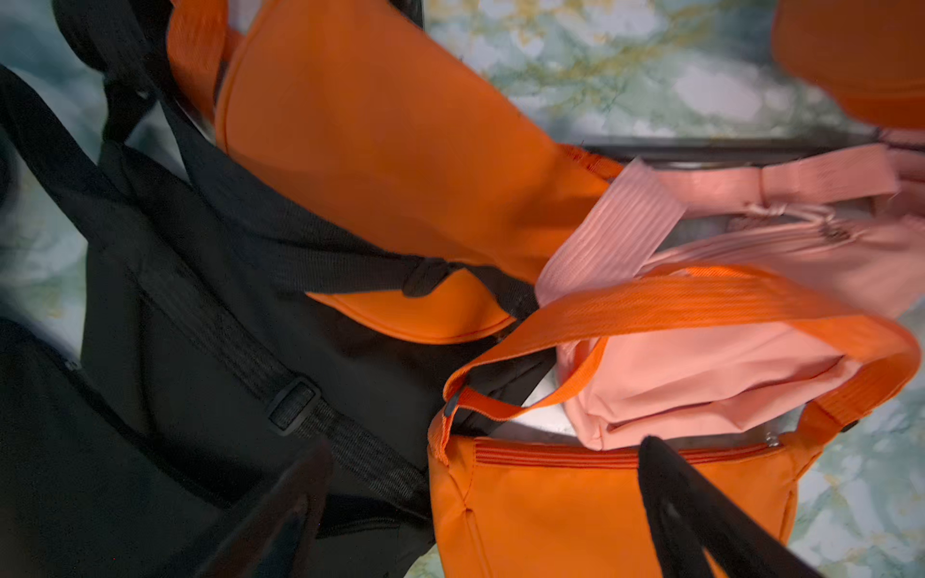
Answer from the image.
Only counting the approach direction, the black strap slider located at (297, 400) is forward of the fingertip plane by 9.2 cm.
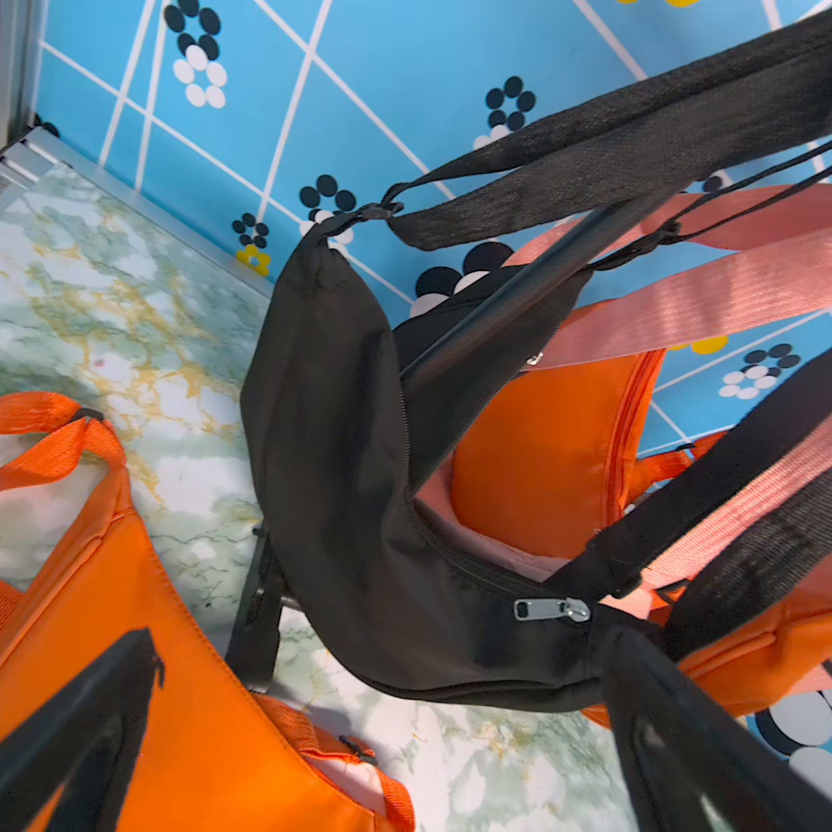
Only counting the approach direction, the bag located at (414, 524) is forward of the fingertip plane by 14.7 cm.
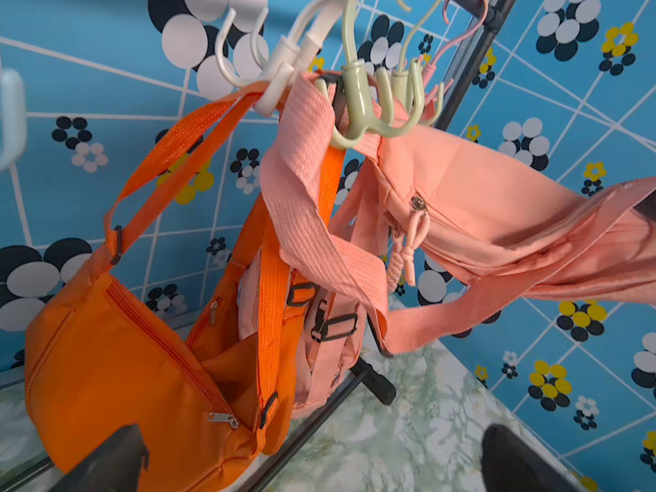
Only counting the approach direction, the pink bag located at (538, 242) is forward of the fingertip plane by 20.3 cm.
